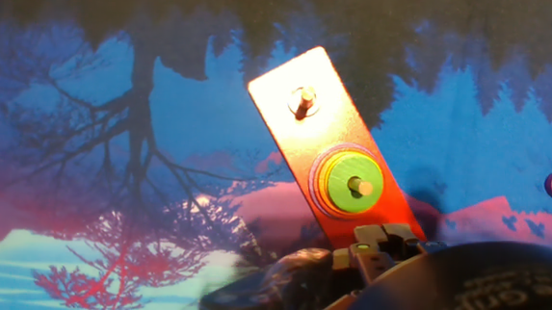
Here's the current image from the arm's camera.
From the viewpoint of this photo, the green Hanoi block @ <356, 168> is 26.2 cm away.
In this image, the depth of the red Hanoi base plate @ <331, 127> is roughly 30.0 cm.
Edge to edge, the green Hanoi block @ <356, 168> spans 3.3 cm.
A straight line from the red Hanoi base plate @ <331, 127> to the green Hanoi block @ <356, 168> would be 4.7 cm long.
